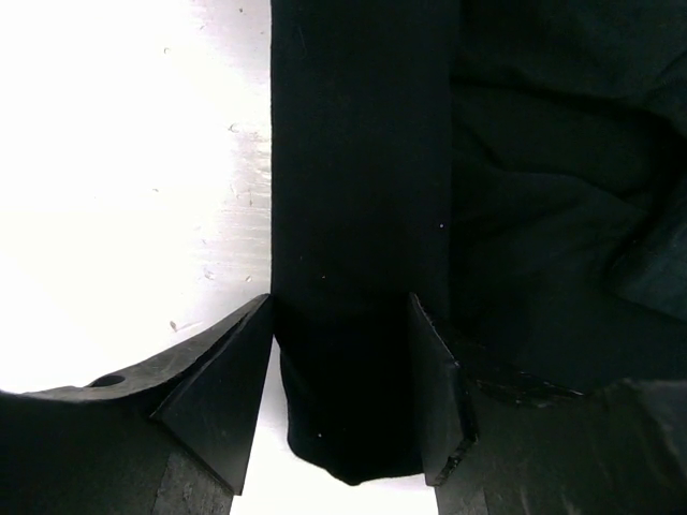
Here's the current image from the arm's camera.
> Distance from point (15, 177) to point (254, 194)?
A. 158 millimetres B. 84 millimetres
B.
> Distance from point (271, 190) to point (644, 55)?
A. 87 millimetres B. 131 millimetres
B.
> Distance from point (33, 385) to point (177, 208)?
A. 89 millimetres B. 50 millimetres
A.
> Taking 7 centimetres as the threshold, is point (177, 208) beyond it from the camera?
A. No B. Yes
B.
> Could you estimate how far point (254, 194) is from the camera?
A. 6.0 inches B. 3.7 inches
A.
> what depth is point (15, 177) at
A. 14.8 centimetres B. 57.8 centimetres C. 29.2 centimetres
A.
